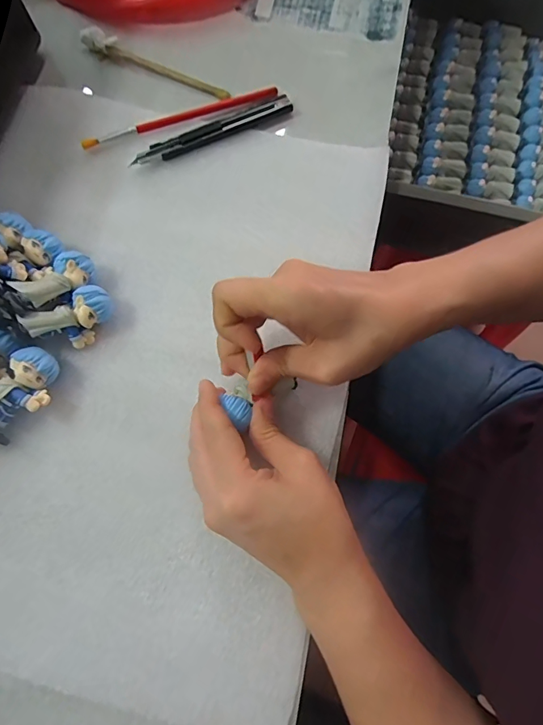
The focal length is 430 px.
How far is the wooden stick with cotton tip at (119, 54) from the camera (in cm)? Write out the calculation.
Edges: (80, 31), (219, 99)
Physical size across the line of sight ≈ 13.2 cm
Apparent size = √((219 - 80)² + (99 - 31)²) = 155 px
Distance = focal length × physical size / apparent size = 430 × 13.2 / 155 = 36.6 cm
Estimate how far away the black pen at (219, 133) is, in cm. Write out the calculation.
Edges: (161, 156), (292, 103)
Physical size across the line of sight ≈ 11.4 cm
Apparent size = √((292 - 161)² + (156 - 103)²) = 141 px
Distance = focal length × physical size / apparent size = 430 × 11.4 / 141 = 34.8 cm
